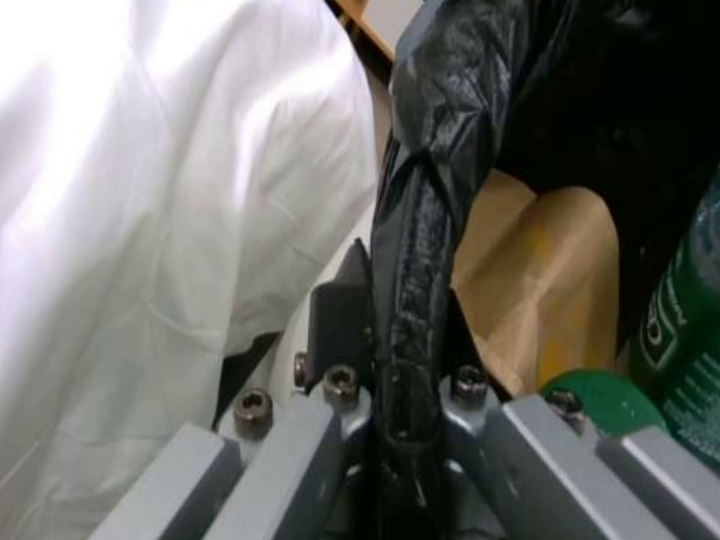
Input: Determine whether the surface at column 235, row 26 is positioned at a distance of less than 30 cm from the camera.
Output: Yes.
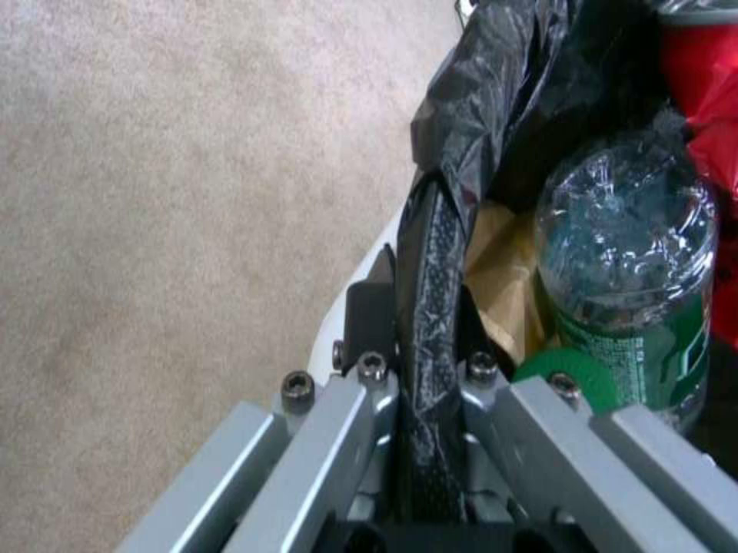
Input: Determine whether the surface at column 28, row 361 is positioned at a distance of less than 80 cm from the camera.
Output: Yes.
